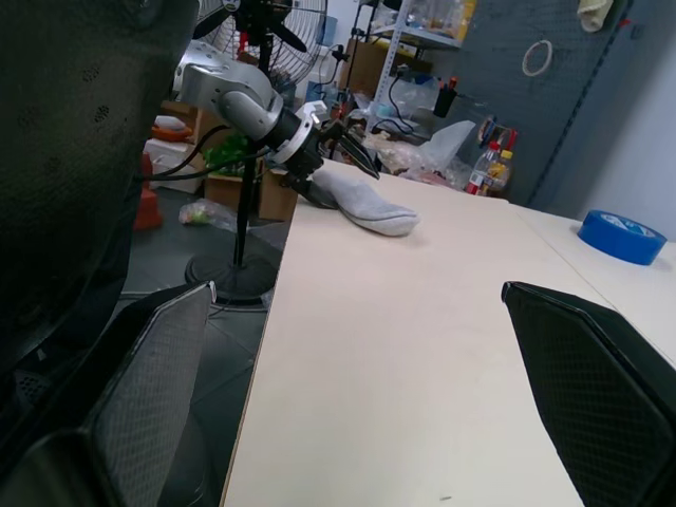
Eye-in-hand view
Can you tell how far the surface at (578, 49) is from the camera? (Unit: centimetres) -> Depth: 98.6cm.
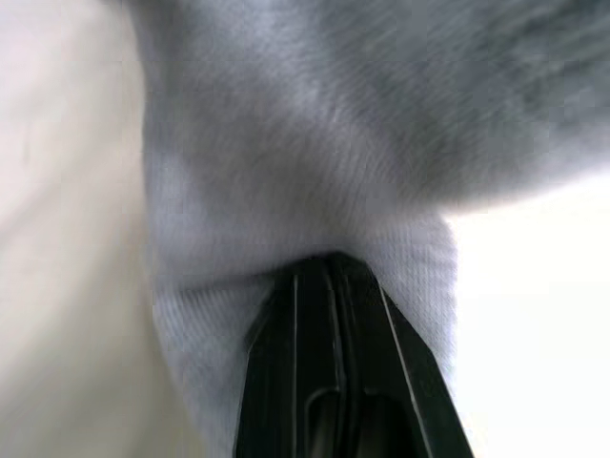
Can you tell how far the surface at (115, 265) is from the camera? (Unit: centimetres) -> Depth: 10.1cm.
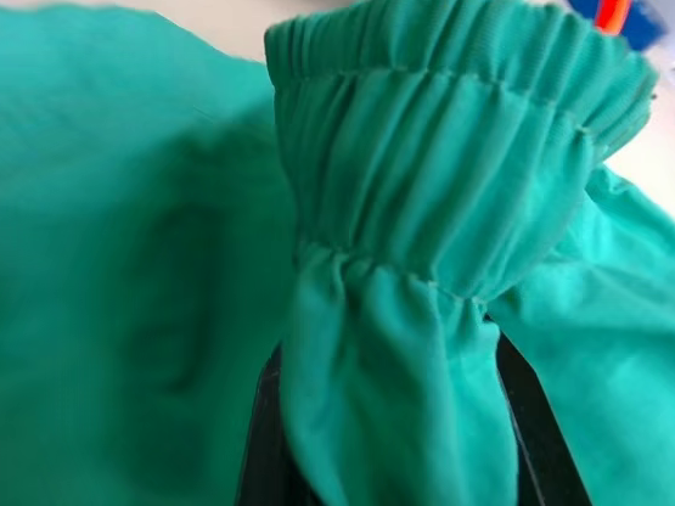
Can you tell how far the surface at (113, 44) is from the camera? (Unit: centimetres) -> Depth: 16.1cm.
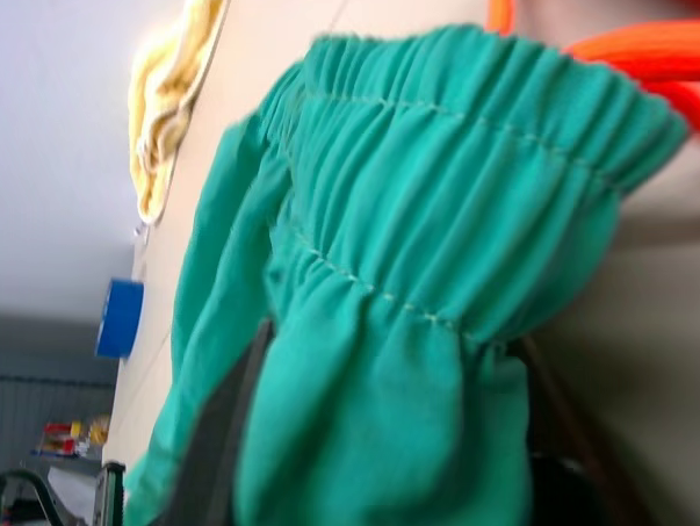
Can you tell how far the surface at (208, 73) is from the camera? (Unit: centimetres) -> Depth: 57.2cm.
